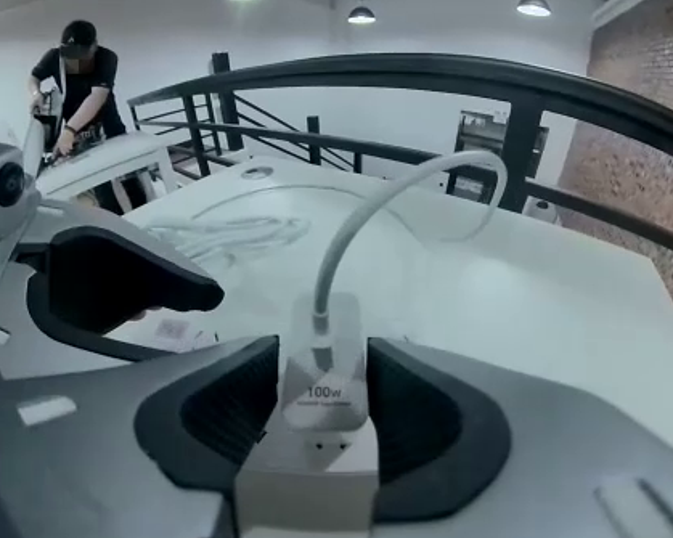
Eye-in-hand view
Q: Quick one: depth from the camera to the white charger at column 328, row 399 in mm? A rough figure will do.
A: 102 mm
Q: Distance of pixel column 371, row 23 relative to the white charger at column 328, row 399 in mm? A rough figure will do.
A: 5805 mm
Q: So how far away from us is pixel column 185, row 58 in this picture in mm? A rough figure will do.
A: 2229 mm
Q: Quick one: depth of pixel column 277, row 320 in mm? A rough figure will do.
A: 197 mm
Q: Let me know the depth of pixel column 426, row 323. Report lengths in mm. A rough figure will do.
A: 194 mm
